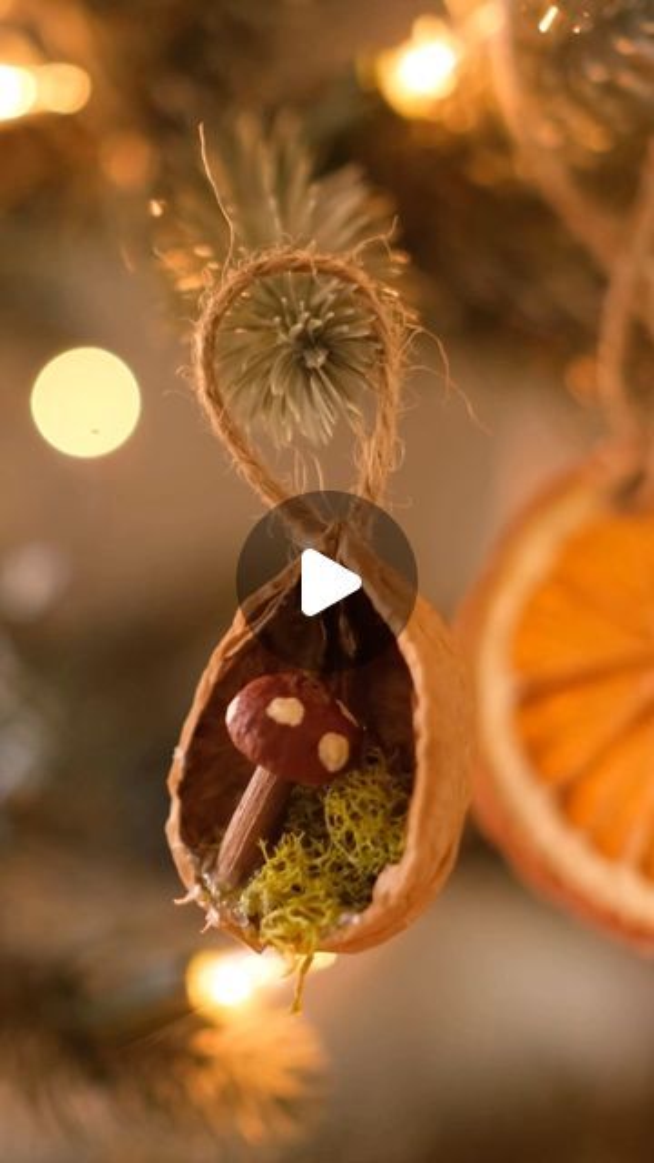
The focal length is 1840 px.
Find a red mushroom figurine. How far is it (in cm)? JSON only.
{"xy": [282, 756], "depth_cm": 16.9}
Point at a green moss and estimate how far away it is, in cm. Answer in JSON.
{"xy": [327, 858], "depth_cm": 17.5}
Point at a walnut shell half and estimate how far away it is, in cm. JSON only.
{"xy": [375, 698], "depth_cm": 17.7}
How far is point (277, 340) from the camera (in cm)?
17.9
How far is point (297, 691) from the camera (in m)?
0.171
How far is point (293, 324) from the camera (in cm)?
17.8
